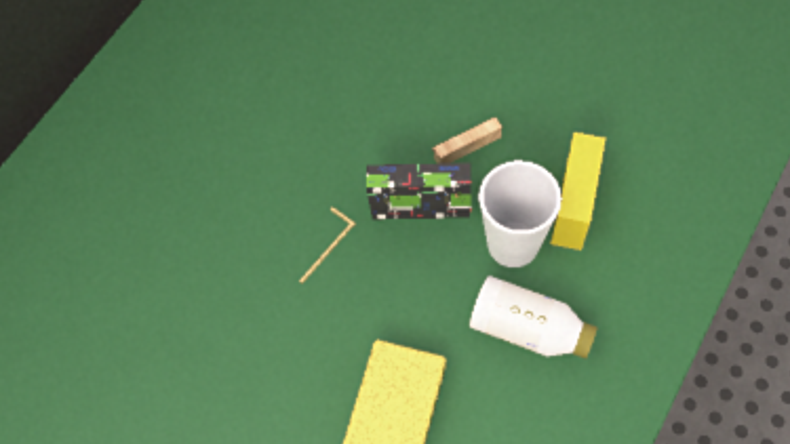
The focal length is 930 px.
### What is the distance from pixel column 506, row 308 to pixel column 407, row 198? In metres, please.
roughly 0.141 meters

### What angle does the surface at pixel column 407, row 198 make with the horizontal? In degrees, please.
roughly 90°

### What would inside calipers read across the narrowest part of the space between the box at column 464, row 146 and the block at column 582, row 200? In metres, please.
roughly 0.072 meters

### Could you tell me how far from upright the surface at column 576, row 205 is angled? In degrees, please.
roughly 90°

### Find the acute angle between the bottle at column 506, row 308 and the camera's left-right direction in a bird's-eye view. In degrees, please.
roughly 23°

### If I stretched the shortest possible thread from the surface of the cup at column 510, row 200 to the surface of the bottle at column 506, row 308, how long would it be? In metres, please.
roughly 0.023 meters

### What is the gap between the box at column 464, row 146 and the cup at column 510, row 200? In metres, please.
roughly 0.080 meters

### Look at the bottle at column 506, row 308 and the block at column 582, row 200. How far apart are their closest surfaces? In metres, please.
roughly 0.064 meters

